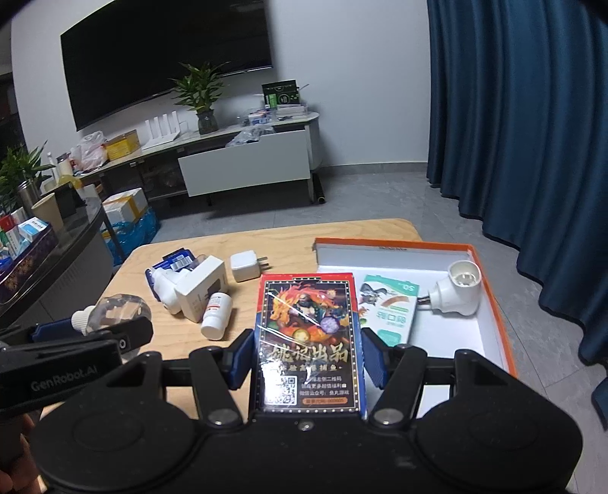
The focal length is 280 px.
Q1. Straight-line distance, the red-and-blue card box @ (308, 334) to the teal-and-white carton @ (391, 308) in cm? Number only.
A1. 18.8

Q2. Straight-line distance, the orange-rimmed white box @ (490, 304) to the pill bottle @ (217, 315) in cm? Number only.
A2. 32.2

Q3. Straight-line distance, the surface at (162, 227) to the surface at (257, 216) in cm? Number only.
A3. 57.4

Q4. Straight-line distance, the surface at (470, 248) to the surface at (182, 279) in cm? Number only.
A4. 38.8

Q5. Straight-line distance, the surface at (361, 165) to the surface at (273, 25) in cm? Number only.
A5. 102.8

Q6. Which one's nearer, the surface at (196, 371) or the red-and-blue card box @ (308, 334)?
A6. surface at (196, 371)

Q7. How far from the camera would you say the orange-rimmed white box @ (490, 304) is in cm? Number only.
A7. 27.1

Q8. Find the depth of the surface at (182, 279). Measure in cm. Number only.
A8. 33.8

